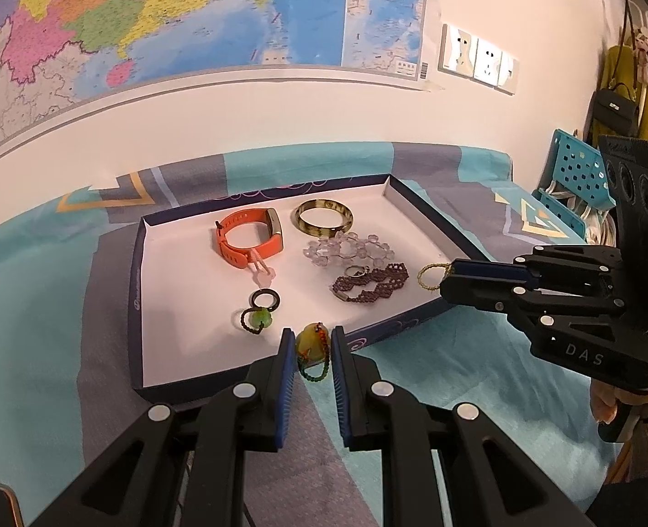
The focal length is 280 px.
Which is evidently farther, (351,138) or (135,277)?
(351,138)

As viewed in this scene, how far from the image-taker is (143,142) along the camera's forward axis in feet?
0.876

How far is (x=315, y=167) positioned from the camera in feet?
1.208

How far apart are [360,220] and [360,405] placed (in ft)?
0.824

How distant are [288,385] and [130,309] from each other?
140 mm

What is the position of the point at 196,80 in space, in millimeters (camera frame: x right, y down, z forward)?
(-144, -212, 249)

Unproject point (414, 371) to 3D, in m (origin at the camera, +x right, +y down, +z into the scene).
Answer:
(0.065, 0.076, 0.182)

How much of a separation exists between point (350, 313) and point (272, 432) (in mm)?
153

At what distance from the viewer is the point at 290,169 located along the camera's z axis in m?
0.356

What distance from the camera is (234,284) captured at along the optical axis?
223 mm

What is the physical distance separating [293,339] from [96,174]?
343 millimetres

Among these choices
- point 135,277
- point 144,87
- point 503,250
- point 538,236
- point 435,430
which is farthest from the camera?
point 538,236

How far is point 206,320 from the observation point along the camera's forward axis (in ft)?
0.637

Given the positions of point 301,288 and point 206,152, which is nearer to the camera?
point 301,288

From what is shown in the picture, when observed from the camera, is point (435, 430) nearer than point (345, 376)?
Yes

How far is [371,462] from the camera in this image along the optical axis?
134 millimetres

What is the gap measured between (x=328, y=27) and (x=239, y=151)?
0.204 m

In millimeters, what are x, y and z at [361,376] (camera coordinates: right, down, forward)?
(13, 37, 87)

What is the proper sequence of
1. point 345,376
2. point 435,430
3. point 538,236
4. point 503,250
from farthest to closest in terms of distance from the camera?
1. point 538,236
2. point 503,250
3. point 345,376
4. point 435,430

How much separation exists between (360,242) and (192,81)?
26.7cm

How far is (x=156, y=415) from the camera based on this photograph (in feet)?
0.198

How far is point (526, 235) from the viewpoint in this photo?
12.96 inches

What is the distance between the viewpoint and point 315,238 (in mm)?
275
